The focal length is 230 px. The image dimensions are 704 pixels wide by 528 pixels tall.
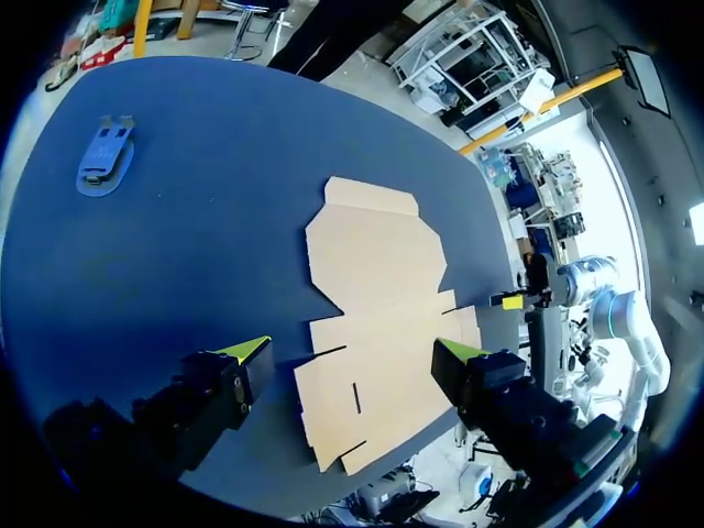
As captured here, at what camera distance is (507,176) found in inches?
115.46

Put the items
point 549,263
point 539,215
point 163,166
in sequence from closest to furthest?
point 163,166, point 549,263, point 539,215

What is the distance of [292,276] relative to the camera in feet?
0.790

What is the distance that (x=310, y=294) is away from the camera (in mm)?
248

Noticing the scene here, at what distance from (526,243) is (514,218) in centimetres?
51.8

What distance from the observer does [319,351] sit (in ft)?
0.766

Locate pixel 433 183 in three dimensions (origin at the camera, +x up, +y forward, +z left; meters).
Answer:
(0.163, 0.466, -0.174)

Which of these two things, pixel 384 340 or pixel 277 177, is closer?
pixel 277 177

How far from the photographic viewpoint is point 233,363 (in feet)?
0.216

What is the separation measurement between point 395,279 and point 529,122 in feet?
14.966

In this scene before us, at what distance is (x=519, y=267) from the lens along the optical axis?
203.8cm

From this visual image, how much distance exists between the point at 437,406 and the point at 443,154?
23.25 inches

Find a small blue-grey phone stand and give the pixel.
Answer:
[105,154]

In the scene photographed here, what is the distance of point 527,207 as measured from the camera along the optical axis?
3351 mm

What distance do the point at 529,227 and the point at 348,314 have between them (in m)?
4.479

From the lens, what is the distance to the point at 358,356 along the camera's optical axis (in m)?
0.258

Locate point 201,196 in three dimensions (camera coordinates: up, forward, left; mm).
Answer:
(65, 201, 160)

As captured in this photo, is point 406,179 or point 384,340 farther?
point 406,179
